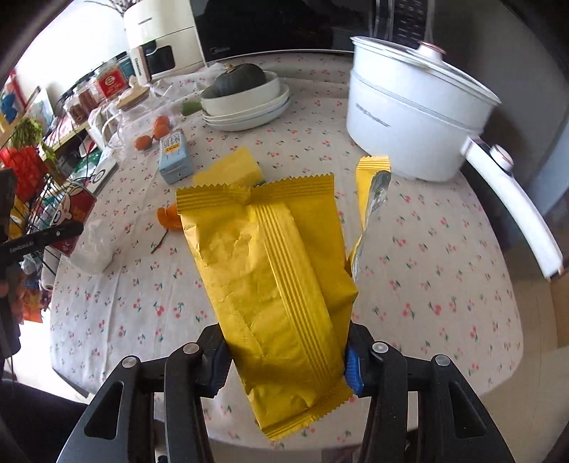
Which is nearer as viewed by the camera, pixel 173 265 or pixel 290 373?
pixel 290 373

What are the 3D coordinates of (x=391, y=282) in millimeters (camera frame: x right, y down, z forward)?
(108, 33, 204)

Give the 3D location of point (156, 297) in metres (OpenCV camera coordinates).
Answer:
(-0.151, 0.054, 0.220)

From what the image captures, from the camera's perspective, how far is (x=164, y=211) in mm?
238

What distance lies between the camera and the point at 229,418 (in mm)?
146

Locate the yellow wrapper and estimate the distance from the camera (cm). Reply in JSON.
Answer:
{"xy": [274, 285], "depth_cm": 8.0}

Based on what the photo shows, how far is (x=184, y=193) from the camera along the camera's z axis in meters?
0.084

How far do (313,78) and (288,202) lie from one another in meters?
0.455

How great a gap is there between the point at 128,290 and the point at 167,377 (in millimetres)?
234

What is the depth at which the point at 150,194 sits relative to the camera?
296mm

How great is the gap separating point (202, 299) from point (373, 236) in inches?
7.88

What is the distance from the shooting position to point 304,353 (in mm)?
79

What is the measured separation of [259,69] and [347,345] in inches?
16.82

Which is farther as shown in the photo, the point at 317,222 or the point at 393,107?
the point at 393,107

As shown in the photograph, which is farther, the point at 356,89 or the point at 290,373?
the point at 356,89

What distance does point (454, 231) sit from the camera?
231 millimetres

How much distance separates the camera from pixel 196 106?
12.98 inches

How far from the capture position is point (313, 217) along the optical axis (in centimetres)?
9.3
